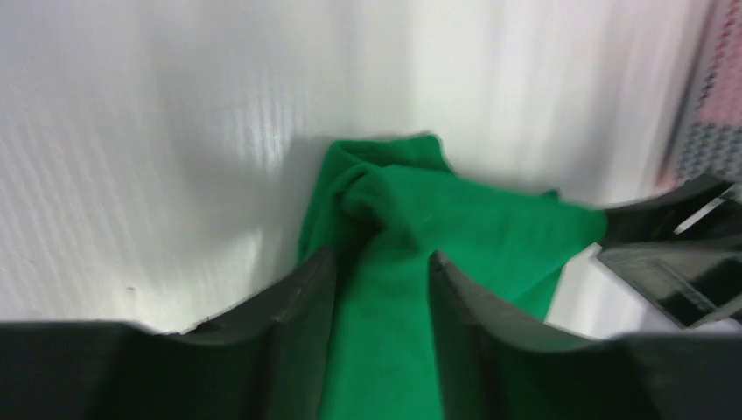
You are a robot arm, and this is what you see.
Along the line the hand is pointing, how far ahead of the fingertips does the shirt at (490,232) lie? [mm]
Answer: 49 millimeters.
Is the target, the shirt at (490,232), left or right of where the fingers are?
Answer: Right.
